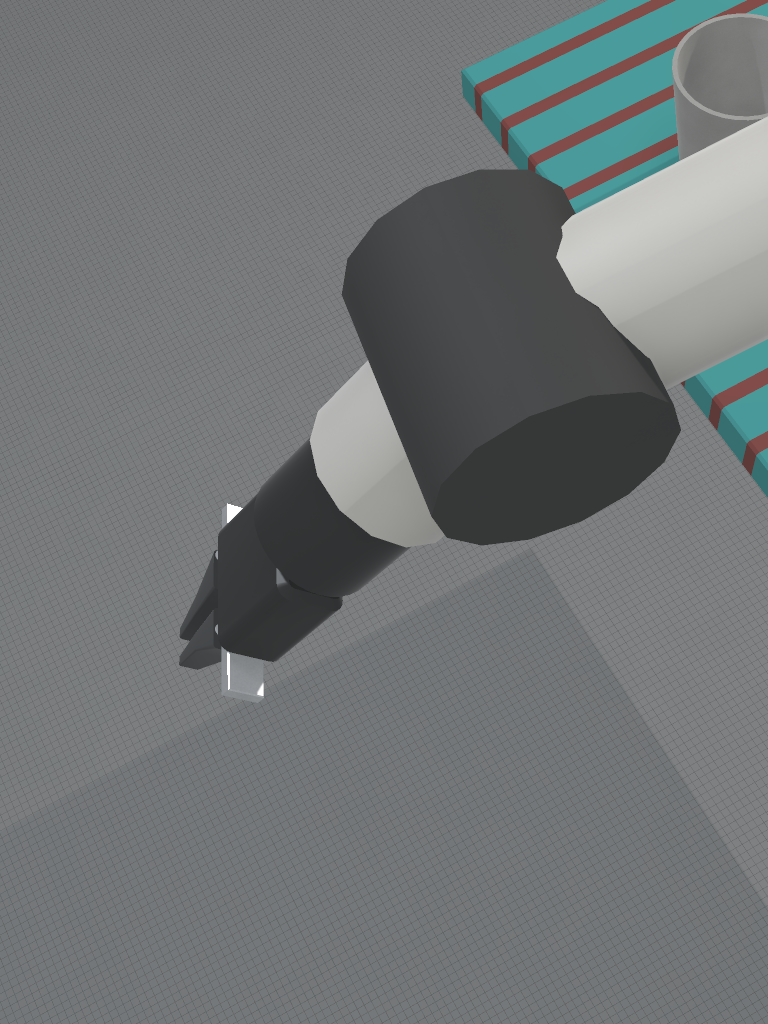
How far apart are the point at x=370, y=483 and the cup at x=720, y=80 in real space, point to point? ~587 millimeters
For the point at x=523, y=748 and the cup at x=720, y=80, whose distance to the camera is larger? the point at x=523, y=748
From the camera, how far is the point at x=587, y=400? ~433 millimeters
